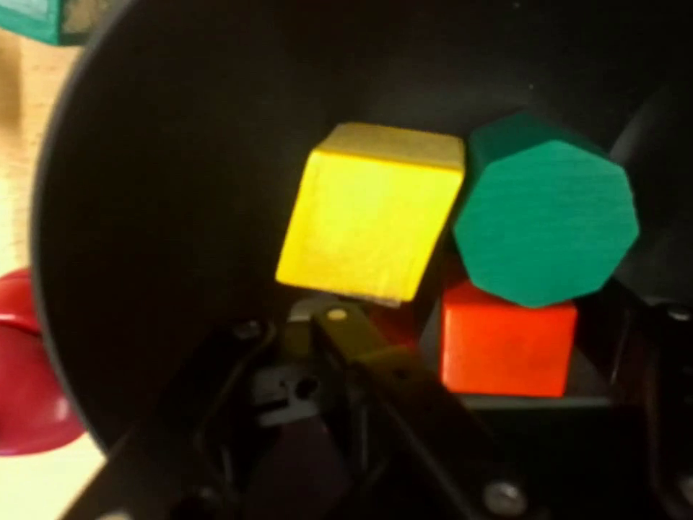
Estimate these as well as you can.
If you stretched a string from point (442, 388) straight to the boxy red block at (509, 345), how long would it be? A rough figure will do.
I'd say 0.05 m.

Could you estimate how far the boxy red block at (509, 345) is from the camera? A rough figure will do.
About 0.13 m.

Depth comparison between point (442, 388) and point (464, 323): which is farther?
It would be point (464, 323).

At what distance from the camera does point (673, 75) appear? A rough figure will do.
Around 0.13 m.

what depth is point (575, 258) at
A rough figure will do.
Depth: 0.12 m.

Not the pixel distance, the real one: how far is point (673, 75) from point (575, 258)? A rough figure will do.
Just about 0.06 m.

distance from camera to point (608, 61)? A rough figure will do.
Close to 0.13 m.

